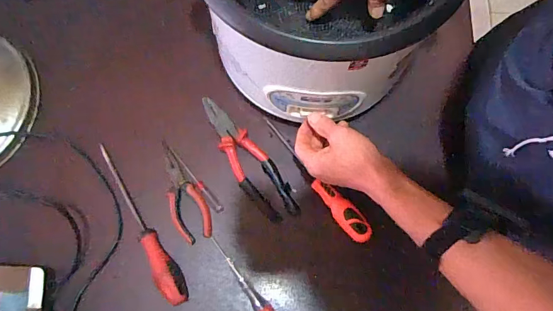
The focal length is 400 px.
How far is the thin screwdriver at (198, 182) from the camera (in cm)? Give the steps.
Opposite edges: (165, 144), (221, 212)
Physical size across the line of sight ≈ 12.8 cm
Size in pixels = √((221 - 165)² + (212 - 144)²) = 88 px
Depth = focal length × physical size / size in pixels = 400 × 12.8 / 88 = 58.2 cm
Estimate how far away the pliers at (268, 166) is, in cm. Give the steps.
Opposite edges: (206, 97), (289, 213)
Physical size across the line of sight ≈ 20.8 cm
Size in pixels = √((289 - 206)² + (213 - 97)²) = 143 px
Depth = focal length × physical size / size in pixels = 400 × 20.8 / 143 = 58.2 cm
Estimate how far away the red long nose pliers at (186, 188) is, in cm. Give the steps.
Opposite edges: (165, 144), (204, 236)
Physical size across the line of sight ≈ 14.5 cm
Size in pixels = √((204 - 165)² + (236 - 144)²) = 100 px
Depth = focal length × physical size / size in pixels = 400 × 14.5 / 100 = 58.0 cm
